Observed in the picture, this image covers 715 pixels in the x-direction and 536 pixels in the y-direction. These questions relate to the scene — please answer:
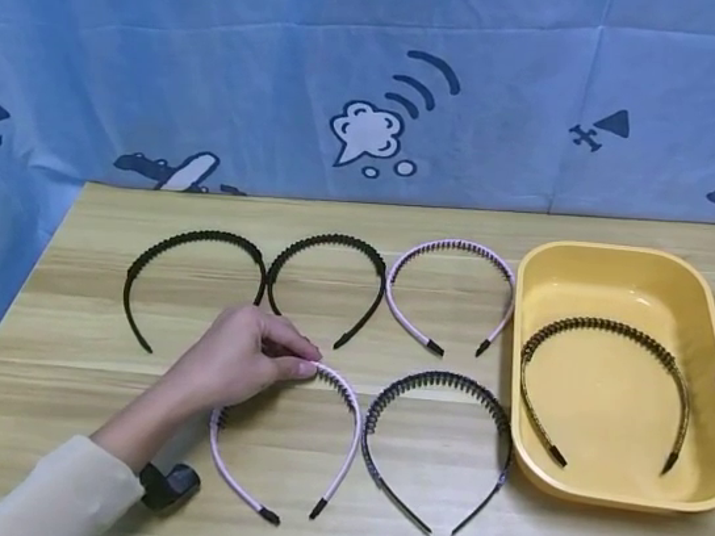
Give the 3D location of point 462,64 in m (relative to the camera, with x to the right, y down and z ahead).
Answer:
(0.092, -0.199, 0.537)

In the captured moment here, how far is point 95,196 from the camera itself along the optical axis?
741 mm

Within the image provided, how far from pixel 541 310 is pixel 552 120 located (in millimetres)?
196

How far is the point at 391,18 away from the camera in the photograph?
1.681 feet

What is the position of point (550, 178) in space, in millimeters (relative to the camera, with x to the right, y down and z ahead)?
(197, -101, 625)

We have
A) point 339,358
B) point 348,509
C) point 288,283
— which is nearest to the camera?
point 348,509

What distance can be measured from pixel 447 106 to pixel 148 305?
363mm

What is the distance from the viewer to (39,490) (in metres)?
0.406

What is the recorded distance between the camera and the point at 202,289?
2.106 ft

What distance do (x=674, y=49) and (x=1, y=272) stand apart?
67.9cm

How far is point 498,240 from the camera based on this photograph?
0.651 metres

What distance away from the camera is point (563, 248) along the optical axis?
56.2cm

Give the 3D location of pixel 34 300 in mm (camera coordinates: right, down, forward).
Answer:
(-319, 35, 641)

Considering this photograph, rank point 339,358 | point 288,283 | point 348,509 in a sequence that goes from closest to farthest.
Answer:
point 348,509 < point 339,358 < point 288,283

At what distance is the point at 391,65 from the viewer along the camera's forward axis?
548 mm

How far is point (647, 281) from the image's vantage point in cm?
55.9

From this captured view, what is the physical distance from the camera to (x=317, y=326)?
603 millimetres

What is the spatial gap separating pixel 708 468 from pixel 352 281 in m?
0.351

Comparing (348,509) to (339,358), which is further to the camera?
(339,358)

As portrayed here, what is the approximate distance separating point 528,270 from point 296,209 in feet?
0.897

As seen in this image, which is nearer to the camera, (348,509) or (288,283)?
(348,509)

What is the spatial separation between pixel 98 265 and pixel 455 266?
1.210 ft
